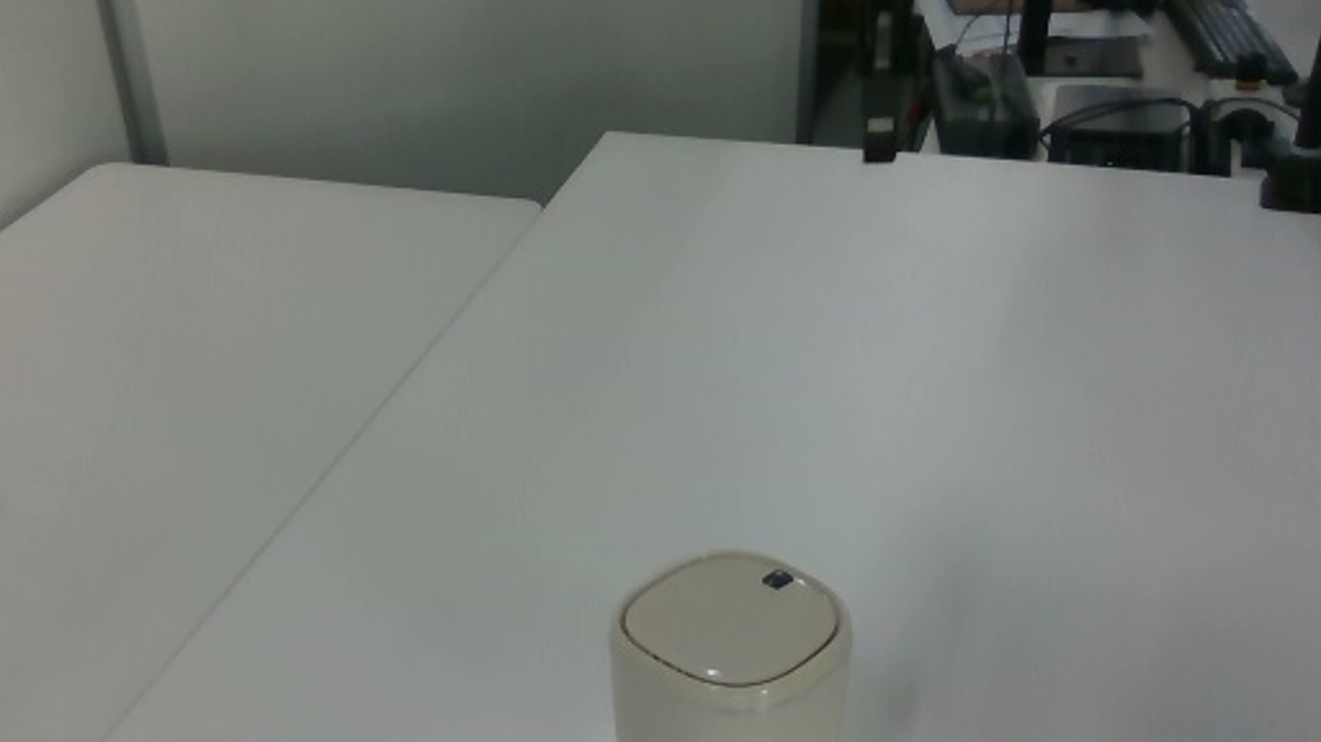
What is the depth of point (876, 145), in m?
1.060
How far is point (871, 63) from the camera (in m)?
0.980
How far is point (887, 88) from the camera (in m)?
0.999
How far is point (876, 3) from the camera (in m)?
0.979
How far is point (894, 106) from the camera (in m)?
1.018
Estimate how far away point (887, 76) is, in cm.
98.5
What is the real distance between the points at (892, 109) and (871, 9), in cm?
7.0
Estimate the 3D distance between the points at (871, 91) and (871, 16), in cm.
4.6
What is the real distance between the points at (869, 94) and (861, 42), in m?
0.038
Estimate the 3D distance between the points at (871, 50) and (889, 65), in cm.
3.2
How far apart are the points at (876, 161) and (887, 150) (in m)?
0.014
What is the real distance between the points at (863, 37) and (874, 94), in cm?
4.0
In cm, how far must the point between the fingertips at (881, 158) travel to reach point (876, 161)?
0.9
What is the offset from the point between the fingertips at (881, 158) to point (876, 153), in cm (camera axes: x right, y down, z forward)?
-0.8, 0.1, -1.7
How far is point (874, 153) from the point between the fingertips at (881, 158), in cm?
1.9
